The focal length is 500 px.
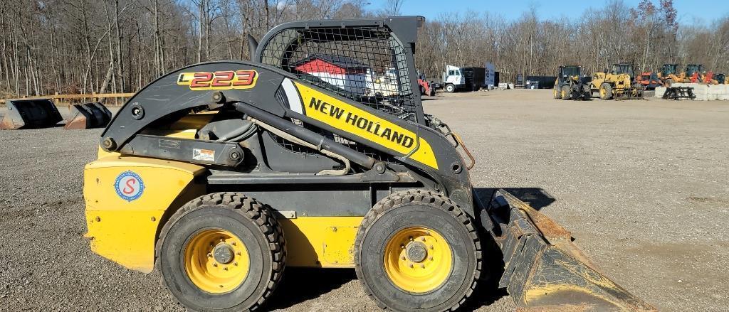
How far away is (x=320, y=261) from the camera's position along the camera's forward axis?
402 cm

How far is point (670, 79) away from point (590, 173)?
35719mm

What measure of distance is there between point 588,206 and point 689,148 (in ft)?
22.8

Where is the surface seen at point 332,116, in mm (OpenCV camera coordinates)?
(-240, -297, 3807)

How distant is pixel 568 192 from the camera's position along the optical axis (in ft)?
25.4

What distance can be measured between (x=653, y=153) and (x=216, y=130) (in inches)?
422

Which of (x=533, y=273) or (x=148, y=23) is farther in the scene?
(x=148, y=23)

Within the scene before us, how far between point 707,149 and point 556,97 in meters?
27.4

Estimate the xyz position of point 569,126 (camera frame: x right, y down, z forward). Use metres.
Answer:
(7.33, -1.07, 17.92)

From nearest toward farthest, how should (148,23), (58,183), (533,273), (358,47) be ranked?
(533,273) → (358,47) → (58,183) → (148,23)

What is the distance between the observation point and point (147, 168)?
3.79 meters

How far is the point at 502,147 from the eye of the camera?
41.0 ft

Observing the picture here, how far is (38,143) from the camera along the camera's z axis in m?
13.3

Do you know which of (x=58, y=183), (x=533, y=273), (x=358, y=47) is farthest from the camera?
(x=58, y=183)

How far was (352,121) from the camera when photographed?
3.80m

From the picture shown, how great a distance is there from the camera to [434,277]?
3.78 m

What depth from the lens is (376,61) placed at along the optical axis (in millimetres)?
4191

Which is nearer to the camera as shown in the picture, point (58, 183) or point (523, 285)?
point (523, 285)

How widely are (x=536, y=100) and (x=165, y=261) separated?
36.1m

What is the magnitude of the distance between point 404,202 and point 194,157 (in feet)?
5.49

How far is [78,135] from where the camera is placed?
1514 cm

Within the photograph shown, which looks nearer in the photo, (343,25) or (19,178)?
(343,25)

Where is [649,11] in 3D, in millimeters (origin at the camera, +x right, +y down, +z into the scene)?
(37970, -19246, 66875)
